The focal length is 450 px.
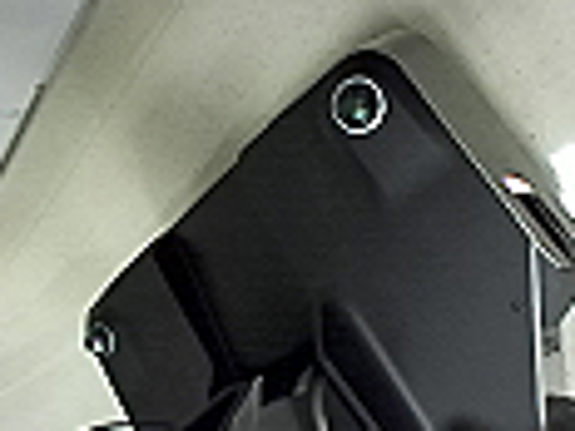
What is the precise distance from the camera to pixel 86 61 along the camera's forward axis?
3.176ft

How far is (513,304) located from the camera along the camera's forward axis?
372 mm

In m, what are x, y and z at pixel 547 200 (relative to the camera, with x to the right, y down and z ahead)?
(0.259, -0.015, 0.421)

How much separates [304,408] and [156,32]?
0.745m

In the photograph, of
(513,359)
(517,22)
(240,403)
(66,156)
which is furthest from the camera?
(66,156)

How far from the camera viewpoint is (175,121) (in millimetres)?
900

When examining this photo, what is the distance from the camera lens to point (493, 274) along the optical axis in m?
0.379

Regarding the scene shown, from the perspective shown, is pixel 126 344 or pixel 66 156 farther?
pixel 66 156

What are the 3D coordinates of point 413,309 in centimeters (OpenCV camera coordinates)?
(12.2, 9.1, 42.3)

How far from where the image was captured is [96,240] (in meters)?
1.080

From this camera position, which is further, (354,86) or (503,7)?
(503,7)

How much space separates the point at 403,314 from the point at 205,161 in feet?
1.868

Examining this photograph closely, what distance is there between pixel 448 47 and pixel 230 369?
0.535 m

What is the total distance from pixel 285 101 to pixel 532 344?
0.552 m

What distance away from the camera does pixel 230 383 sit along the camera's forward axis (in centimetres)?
58.8

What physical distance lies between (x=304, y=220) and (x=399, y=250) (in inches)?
4.15

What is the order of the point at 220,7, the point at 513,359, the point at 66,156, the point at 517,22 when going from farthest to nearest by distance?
the point at 66,156 > the point at 220,7 > the point at 517,22 > the point at 513,359

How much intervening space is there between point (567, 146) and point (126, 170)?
827 mm

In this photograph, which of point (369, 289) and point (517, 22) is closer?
point (369, 289)

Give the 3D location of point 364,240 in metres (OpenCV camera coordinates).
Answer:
(0.077, 0.025, 0.439)

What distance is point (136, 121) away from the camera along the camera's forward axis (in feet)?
3.110

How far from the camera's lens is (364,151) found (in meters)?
0.424

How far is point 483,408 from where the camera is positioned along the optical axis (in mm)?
399
